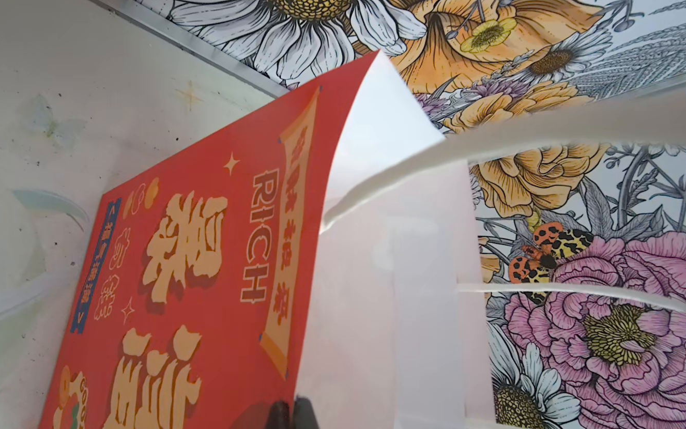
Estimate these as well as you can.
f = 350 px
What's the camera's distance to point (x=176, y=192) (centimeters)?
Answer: 18.2 centimeters.
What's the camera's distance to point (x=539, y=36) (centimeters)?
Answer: 52.2 centimeters.
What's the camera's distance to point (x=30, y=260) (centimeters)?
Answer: 23.2 centimeters.
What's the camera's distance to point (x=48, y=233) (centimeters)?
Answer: 24.5 centimeters.
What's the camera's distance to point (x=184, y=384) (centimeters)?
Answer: 12.4 centimeters.
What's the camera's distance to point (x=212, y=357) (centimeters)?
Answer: 11.9 centimeters.
